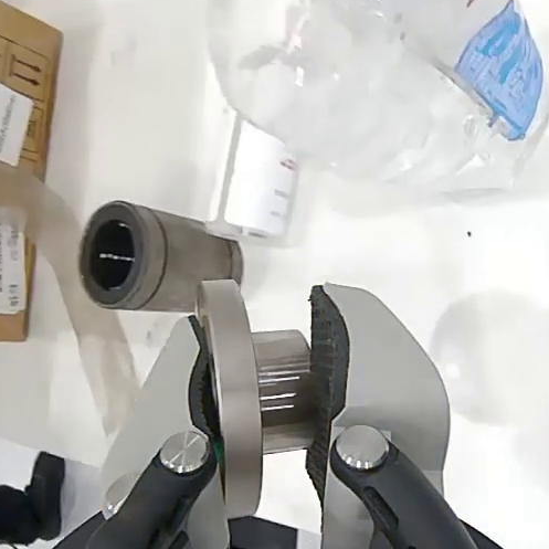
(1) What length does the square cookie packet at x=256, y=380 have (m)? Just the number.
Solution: not in frame
(2) Give the pixel coordinates of a dark metal cylinder.
Solution: x=150, y=259
